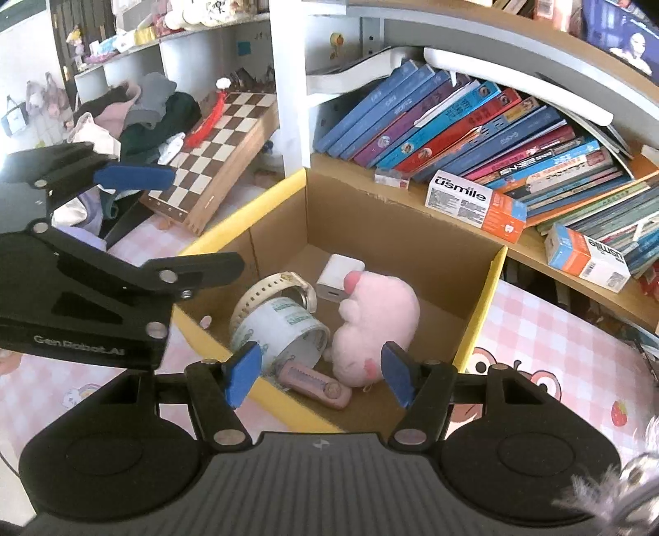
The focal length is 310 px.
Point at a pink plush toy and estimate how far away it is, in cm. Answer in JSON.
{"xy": [377, 320], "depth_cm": 25.4}
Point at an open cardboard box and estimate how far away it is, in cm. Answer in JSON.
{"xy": [363, 223], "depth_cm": 33.7}
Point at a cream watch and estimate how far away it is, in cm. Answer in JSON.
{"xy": [272, 289], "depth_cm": 27.7}
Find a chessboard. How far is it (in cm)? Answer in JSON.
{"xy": [223, 136], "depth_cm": 44.8}
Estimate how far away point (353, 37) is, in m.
0.47
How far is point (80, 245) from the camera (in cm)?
9.3
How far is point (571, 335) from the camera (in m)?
0.30
